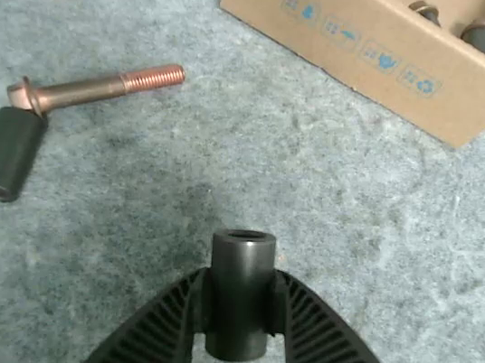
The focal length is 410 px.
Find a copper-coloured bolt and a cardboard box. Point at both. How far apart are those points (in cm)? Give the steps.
Copper-coloured bolt: at (45, 99), depth ≈ 16.5 cm
Cardboard box: at (413, 66), depth ≈ 19.0 cm
Difference in the image plane ≈ 15.9 cm
Depth difference = 19.0 - 16.5 = 2.5 cm
Straight-line distance = √(difference in the image plane² + depth difference²) = √(15.9² + 2.5²) = 16.1 cm
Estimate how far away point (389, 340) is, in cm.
17.0
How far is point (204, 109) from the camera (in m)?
0.19
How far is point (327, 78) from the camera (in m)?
0.22
